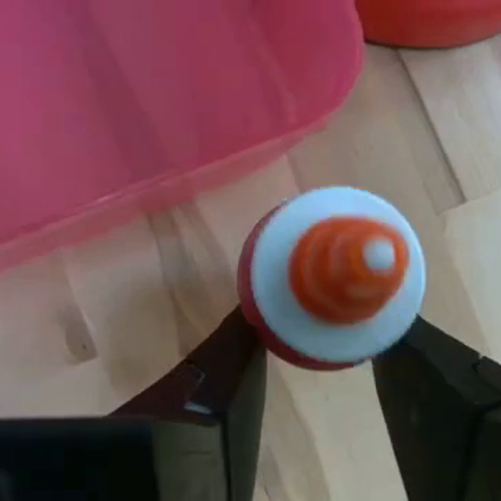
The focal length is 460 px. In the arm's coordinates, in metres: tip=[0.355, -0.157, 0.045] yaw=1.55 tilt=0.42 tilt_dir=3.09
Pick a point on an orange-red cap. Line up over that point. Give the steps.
Orange-red cap: at (331, 276)
Going straight down, the gripper lands at: (327, 326)
Offset right in the image ≈ -0.004 m
Offset up in the image ≈ 0.012 m
Image right, in the arm's axes = (cos(yaw), sin(yaw)) = (cos(1.55), sin(1.55)) = (0.021, 1.000)
Image up, in the arm's axes = (-sin(yaw), cos(yaw)) = (-1.000, 0.021)
Move = offset right * image right + offset up * image up = -0.004 * (0.021, 1.000) + 0.012 * (-1.000, 0.021) = (-0.012, -0.004) m
Target = tip + move = (0.355, -0.157) + (-0.012, -0.004) = (0.343, -0.161) m
Distance to move = sqrt((-0.012)^2 + (-0.004)^2) = 0.013 m
Lined up before the move (within 0.02 m)? 0.013 < 0.02, so yes
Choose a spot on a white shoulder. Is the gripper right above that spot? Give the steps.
White shoulder: at (281, 297)
Going straight down, the gripper lands at: (327, 326)
Offset right in the image ≈ -0.011 m
Offset up in the image ≈ 0.009 m
Image right, in the arm's axes = (cos(yaw), sin(yaw)) = (cos(1.55), sin(1.55)) = (0.021, 1.000)
Image up, in the arm's axes = (-sin(yaw), cos(yaw)) = (-1.000, 0.021)
Move = offset right * image right + offset up * image up = -0.011 * (0.021, 1.000) + 0.009 * (-1.000, 0.021) = (-0.009, -0.011) m
Target = tip + move = (0.355, -0.157) + (-0.009, -0.011) = (0.346, -0.168) m
Distance to move = sqrt((-0.009)^2 + (-0.011)^2) = 0.014 m
Lined up (within 0.02 m)? 0.014 < 0.02, so yes
